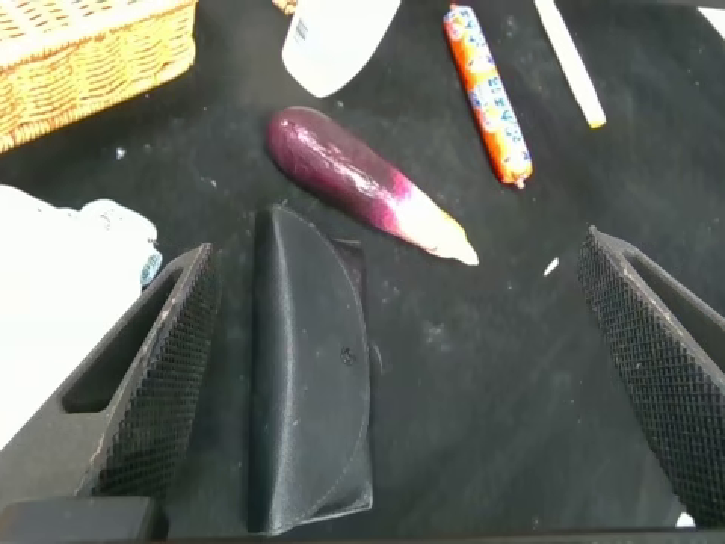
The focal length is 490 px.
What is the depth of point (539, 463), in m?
0.326
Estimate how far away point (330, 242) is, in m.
0.293
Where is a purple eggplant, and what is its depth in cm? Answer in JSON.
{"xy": [327, 159], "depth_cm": 30.8}
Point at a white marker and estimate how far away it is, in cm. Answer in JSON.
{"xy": [568, 55], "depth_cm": 47.5}
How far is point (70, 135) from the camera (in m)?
0.286
